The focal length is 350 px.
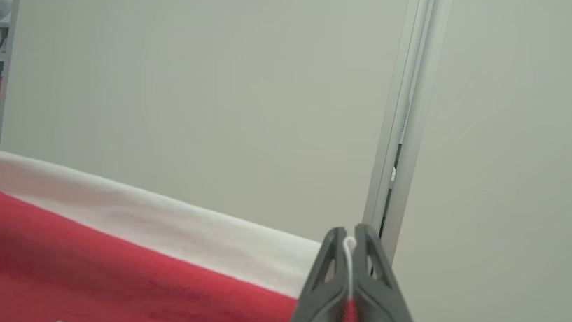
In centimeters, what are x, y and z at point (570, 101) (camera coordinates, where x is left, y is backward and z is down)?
(-46.3, -50.9, -10.4)

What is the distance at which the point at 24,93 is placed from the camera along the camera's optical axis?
95.9 centimetres

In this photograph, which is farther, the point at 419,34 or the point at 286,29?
the point at 286,29

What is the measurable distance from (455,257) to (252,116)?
1.563ft

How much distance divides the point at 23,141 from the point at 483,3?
1060mm

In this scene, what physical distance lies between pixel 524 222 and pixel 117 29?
3.043 ft

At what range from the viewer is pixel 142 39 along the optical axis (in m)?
0.843

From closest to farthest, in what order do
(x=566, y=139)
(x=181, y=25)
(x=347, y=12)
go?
(x=566, y=139) → (x=347, y=12) → (x=181, y=25)

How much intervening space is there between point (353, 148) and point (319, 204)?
0.414 ft

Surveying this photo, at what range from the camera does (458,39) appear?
23.39 inches

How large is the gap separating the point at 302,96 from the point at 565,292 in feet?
1.928

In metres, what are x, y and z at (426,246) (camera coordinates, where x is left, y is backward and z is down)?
(-0.250, -0.581, 0.152)

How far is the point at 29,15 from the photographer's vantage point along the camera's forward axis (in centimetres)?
98.1

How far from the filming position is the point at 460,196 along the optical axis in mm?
566

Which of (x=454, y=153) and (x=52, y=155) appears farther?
(x=52, y=155)

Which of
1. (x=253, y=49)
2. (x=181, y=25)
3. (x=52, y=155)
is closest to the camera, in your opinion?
(x=253, y=49)

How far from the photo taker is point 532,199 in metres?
0.516

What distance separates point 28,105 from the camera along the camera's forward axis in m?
0.950

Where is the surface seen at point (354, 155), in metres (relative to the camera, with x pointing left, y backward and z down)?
(-0.128, -0.645, -0.010)

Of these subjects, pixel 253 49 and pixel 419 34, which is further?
pixel 253 49

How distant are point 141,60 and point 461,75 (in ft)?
2.184

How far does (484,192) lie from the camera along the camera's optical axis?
55.0cm

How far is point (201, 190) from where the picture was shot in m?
0.759
